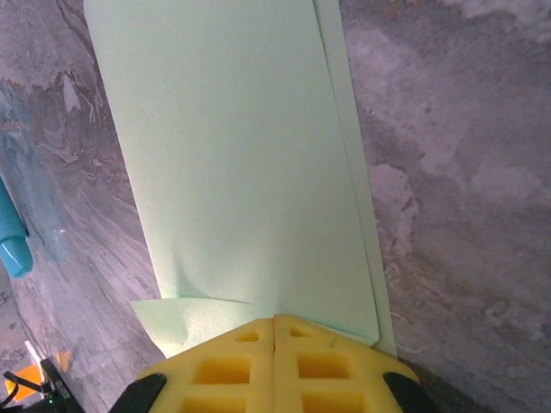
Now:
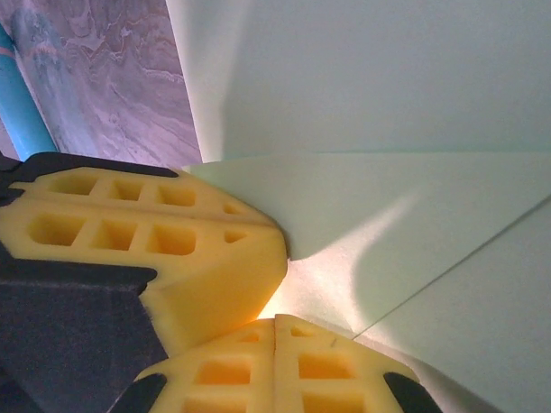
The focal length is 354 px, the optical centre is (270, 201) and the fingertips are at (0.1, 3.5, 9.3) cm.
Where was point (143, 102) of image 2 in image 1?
[112, 219]
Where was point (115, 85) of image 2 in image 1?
[87, 196]
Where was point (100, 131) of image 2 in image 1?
[70, 225]
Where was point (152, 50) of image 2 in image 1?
[121, 186]
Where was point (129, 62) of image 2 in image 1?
[100, 185]
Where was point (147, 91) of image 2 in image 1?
[116, 213]
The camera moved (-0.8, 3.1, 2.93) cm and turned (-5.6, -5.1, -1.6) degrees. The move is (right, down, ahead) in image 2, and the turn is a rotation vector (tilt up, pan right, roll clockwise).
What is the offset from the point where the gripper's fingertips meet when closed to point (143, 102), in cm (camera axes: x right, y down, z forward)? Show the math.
Match in image 1: (112, 219)
Lens distortion: small
With the camera's turn undone = (112, 219) rotated by (5.6, 5.1, 1.6) degrees = (148, 180)
Shift in y = 180 − 102 = 78 px
Pixels from centre = 180 − 201 = -21 px
Depth = (focal length × move down − pixels from centre × move ahead) / shift = (354 × 3.1 − (-21) × 2.93) / 78 = (1097.4 − (-61.53)) / 78 = 1158.93 / 78 = 14.9 cm
Right of the camera = (x − centre x) × depth / focal length = (143 − 270) × 14.9 / 354 = -5.3 cm
Down from the camera = (y − centre y) × depth / focal length = (102 − 201) × 14.9 / 354 = -4.2 cm
Offset = (right, down, depth) − fingertips = (-5.3, -4.2, 14.9) − (0.1, 3.5, 9.3) = (-5.4, -7.7, 5.6) cm
Between the fingers? no
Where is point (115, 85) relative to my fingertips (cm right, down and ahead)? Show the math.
Match in image 1: (87, 196)
Lens distortion: small
With the camera's turn undone = (87, 196) rotated by (5.6, 5.1, 1.6) degrees = (125, 158)
Shift in y = 158 − 85 = 73 px
Pixels from centre = 158 − 201 = -43 px
Depth = (focal length × move down − pixels from centre × move ahead) / shift = (354 × 3.1 − (-43) × 2.93) / 73 = (1097.4 − (-125.99)) / 73 = 1223.39 / 73 = 16.8 cm
Right of the camera = (x − centre x) × depth / focal length = (115 − 270) × 16.8 / 354 = -7.4 cm
Down from the camera = (y − centre y) × depth / focal length = (85 − 201) × 16.8 / 354 = -5.5 cm
Offset = (right, down, depth) − fingertips = (-7.4, -5.5, 16.8) − (0.1, 3.5, 9.3) = (-7.5, -9.0, 7.5) cm
Between the fingers? no
